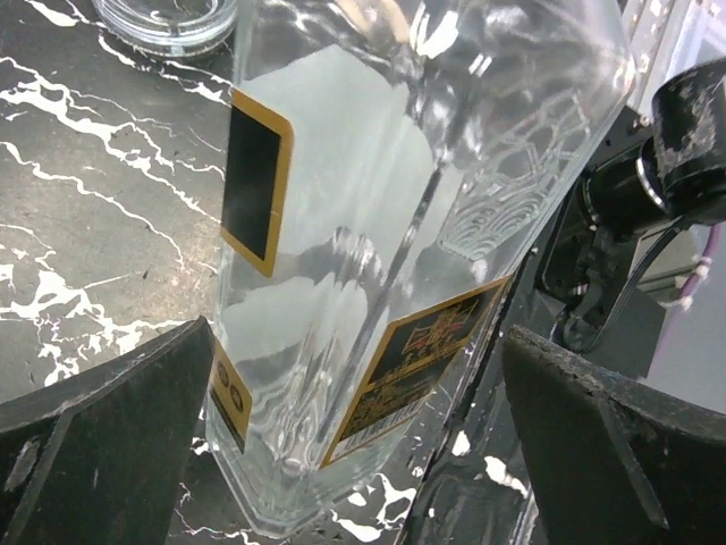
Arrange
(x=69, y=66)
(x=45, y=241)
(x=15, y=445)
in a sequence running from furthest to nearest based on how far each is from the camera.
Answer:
(x=69, y=66), (x=45, y=241), (x=15, y=445)

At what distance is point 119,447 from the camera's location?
9.4 cm

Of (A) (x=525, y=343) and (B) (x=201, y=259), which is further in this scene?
(B) (x=201, y=259)

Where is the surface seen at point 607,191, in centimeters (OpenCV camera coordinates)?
(18.1, -6.0, 36.3)

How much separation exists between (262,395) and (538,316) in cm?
27.2

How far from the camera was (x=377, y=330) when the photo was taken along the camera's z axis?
0.105 meters

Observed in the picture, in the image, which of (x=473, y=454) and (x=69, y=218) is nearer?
(x=69, y=218)

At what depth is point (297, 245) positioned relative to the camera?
0.106m

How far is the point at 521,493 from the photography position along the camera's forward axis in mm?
321

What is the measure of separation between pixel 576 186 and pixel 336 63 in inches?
13.62

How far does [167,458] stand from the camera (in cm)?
11.8

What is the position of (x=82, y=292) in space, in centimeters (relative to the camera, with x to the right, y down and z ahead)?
(-15.5, 1.1, 26.9)

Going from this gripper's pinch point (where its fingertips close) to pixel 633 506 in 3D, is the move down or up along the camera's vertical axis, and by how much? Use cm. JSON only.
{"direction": "down", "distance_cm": 1.9}

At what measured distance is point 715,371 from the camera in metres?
0.397

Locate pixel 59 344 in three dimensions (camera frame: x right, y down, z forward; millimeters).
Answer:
(-162, 38, 259)

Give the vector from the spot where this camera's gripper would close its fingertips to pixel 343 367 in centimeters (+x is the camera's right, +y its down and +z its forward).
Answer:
(-0.2, 0.3, -3.6)

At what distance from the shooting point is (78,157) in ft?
0.936

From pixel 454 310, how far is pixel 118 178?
0.249 m

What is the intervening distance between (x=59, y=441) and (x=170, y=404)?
4.4cm

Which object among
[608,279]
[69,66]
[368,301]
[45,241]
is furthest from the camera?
[608,279]

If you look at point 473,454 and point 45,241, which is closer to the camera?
point 45,241

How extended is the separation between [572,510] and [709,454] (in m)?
0.047

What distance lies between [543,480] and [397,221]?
0.074m

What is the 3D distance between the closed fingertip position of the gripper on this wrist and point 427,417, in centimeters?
18.5

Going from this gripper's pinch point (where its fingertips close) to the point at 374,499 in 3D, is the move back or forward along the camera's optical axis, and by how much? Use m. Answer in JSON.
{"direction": "forward", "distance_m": 0.141}

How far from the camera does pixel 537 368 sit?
0.121 meters

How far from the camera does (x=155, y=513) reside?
112 mm
